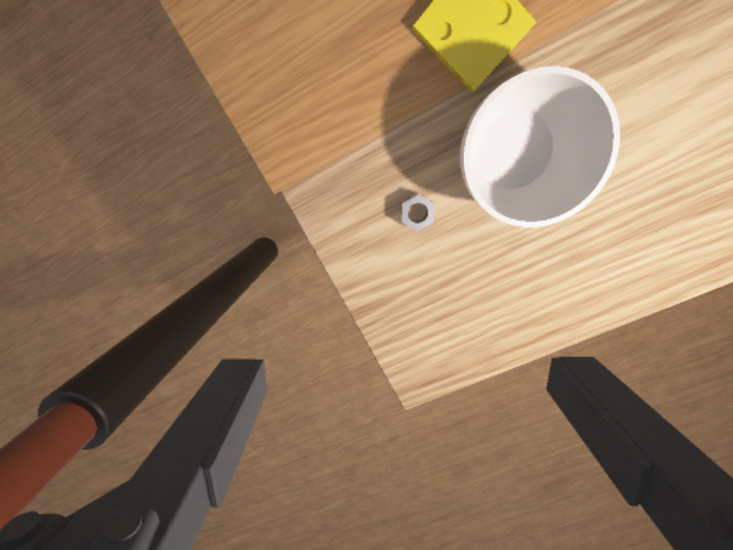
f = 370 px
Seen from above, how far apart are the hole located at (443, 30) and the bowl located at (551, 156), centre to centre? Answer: Roughly 125 millimetres
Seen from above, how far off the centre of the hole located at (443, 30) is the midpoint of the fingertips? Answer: Roughly 162 millimetres
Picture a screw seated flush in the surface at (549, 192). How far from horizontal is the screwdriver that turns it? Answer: Roughly 28 degrees
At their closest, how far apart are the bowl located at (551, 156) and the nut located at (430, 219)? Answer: Roughly 37 millimetres
